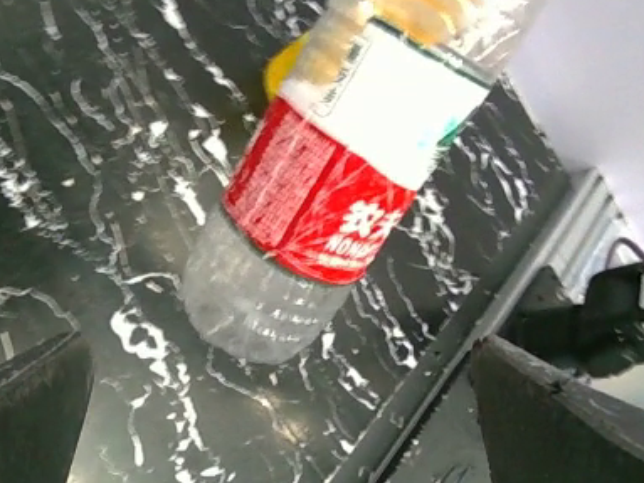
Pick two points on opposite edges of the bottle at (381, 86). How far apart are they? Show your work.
Actual size ~ 5.7 cm
Edge pixels: (303, 42), (457, 129)
Size in pixels = sqrt((457 - 303)**2 + (129 - 42)**2) = 177 px
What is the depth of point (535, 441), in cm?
11.1
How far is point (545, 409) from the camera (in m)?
0.108
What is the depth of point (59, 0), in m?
0.453
